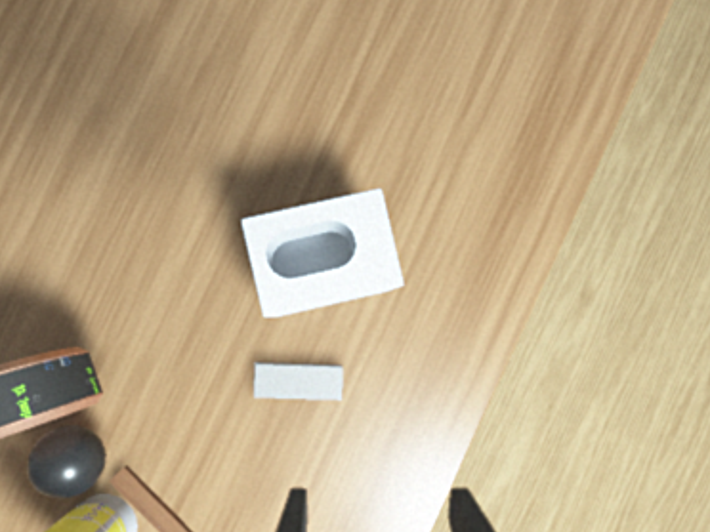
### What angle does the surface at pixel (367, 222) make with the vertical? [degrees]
90 deg

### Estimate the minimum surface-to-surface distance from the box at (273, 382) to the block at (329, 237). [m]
0.031m

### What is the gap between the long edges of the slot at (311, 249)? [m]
0.027m

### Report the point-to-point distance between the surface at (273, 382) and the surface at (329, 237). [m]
0.100m

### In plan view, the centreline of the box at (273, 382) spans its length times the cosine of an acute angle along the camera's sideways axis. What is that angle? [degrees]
2 deg

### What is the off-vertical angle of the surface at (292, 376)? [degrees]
89 deg

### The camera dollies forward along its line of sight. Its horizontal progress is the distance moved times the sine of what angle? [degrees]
8 deg

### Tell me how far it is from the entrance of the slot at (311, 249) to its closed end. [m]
0.035m

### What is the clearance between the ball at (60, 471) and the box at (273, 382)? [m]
0.097m

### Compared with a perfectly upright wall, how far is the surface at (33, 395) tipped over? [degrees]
48 deg

